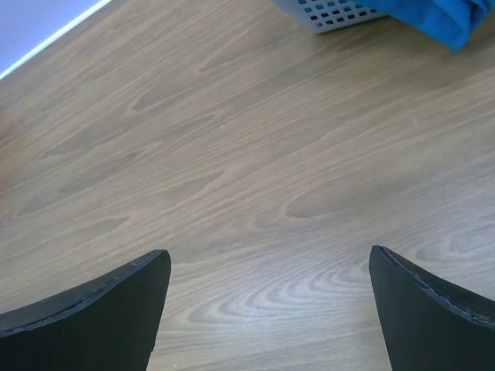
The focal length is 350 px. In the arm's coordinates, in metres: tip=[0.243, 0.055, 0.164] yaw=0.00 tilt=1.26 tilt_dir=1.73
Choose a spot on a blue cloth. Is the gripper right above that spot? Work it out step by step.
Blue cloth: pixel (449, 19)
Going straight down, the gripper lands at: (357, 293)
Error right in the image ~ 0.095 m
Error up in the image ~ 0.170 m
Image right, in the arm's axes = (cos(yaw), sin(yaw)) = (cos(0.00), sin(0.00)) = (1.000, 0.000)
Image up, in the arm's axes = (-sin(yaw), cos(yaw)) = (0.000, 1.000)
Move = error right * image right + error up * image up = 0.095 * (1.000, 0.000) + 0.170 * (0.000, 1.000) = (0.095, 0.170) m
New position = tip + move = (0.243, 0.055) + (0.095, 0.170) = (0.338, 0.225) m
Distance to move = sqrt(0.095**2 + 0.170**2) = 0.195 m
Lined up (within 0.02 m)? 0.195 >= 0.02, so no
